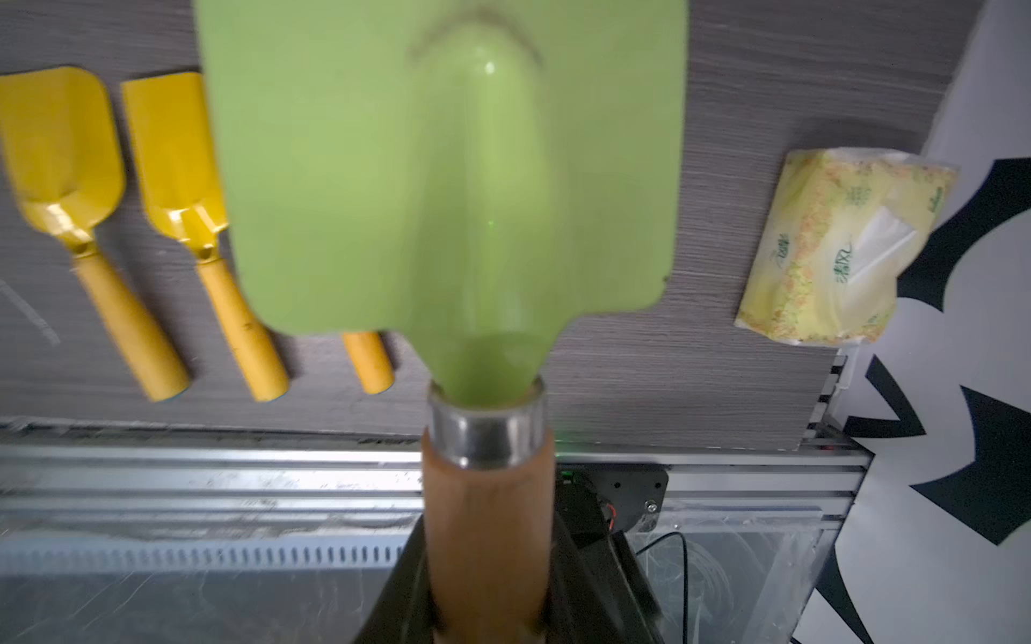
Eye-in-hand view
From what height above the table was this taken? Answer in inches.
10.7

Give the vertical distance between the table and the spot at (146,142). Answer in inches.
0.9

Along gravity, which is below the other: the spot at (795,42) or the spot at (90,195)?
spot at (795,42)

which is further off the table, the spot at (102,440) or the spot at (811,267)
spot at (811,267)

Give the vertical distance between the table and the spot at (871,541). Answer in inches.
0.9

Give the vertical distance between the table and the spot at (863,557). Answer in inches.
0.9

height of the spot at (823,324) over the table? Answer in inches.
1.9

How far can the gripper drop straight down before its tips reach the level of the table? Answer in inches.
7.9

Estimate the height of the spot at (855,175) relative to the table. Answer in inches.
1.4

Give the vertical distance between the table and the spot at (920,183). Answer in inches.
1.5

